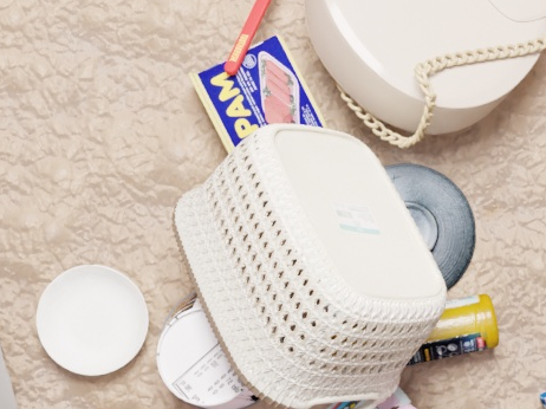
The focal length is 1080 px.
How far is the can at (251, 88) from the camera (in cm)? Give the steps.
Endpoints: (270, 36), (316, 126)
Actual span ≈ 9.4 cm
Span in pixels = √((316 − 270)² + (126 − 36)²) = 101 px
Depth = focal length × actual span ÷ span in pixels = 1080 × 9.4 ÷ 101 = 100.5 cm
